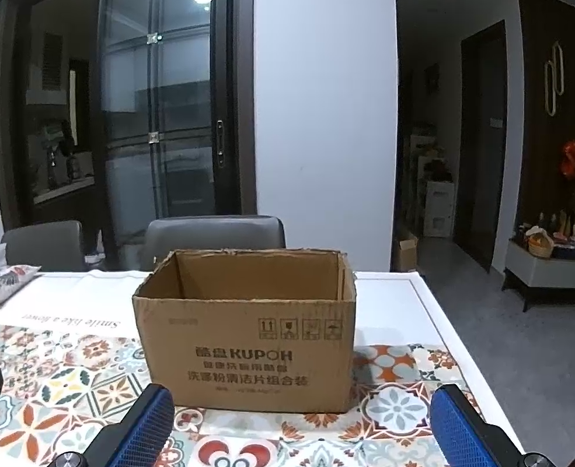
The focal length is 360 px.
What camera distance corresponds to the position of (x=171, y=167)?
166.0 centimetres

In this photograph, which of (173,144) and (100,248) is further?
(100,248)

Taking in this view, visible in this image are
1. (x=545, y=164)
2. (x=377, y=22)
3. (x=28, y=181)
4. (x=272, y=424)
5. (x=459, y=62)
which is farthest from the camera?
(x=459, y=62)

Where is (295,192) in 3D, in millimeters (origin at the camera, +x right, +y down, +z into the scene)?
(32, -178, 1541)

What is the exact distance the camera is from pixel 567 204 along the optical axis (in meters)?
2.077

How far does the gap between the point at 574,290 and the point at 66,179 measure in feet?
14.559

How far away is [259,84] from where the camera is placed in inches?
56.03

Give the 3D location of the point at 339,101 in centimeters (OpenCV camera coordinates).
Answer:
(20.9, -55.4, 142.1)

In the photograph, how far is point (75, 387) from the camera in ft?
1.358

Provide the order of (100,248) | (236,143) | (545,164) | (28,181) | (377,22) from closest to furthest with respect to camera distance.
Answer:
1. (377,22)
2. (236,143)
3. (28,181)
4. (545,164)
5. (100,248)

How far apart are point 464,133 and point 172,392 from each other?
11.549 ft

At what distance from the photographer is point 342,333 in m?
0.340

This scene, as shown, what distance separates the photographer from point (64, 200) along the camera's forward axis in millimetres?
2283

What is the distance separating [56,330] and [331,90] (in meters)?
1.299

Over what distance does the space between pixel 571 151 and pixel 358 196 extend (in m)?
1.754

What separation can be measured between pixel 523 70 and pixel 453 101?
140.0 cm

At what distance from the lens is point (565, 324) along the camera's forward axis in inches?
69.66

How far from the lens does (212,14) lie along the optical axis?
1.423 m

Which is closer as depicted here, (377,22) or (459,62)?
(377,22)

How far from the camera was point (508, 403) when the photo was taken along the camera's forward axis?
1215 millimetres

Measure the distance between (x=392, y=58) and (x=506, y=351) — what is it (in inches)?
61.20

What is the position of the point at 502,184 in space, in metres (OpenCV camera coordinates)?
(1.659, -0.436, 2.443)
